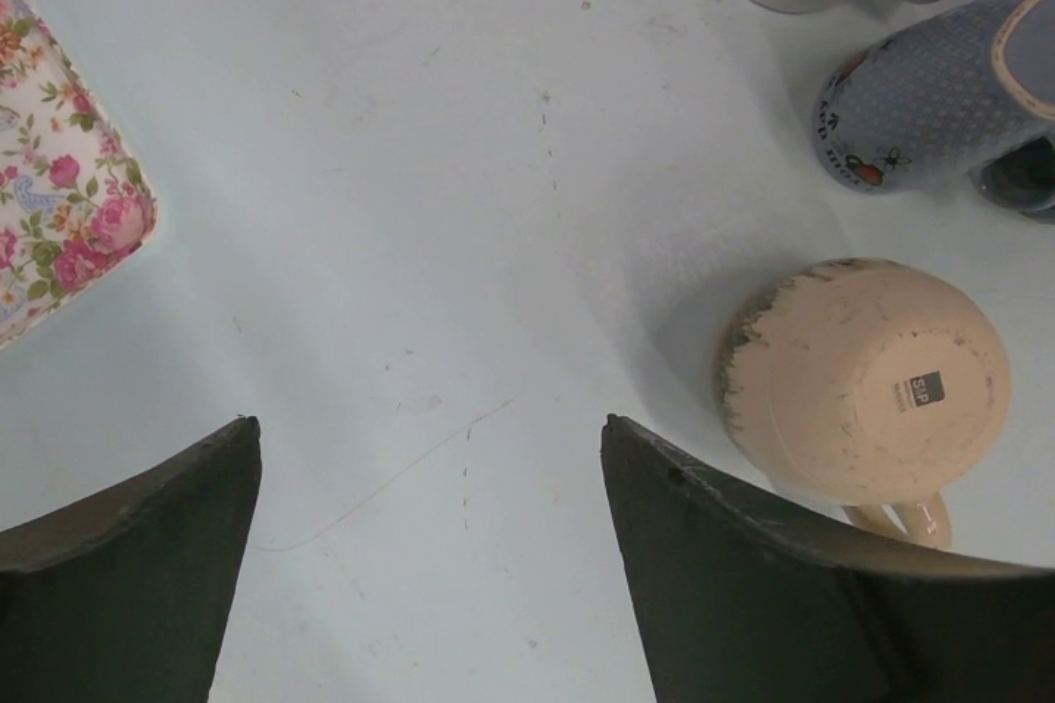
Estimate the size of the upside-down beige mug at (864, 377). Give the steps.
True size ≈ 9.3 cm
Opposite edges: (812, 494), (912, 270)
Size in the image = √((912 − 812)² + (494 − 270)²) = 245 px
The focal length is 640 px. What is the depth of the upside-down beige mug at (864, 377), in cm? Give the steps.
Distance from the camera = focal length × true size / size in the image = 640 × 9.3 / 245 = 24.3 cm
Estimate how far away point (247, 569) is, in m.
0.326
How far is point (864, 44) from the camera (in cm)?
29.8
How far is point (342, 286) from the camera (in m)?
0.313
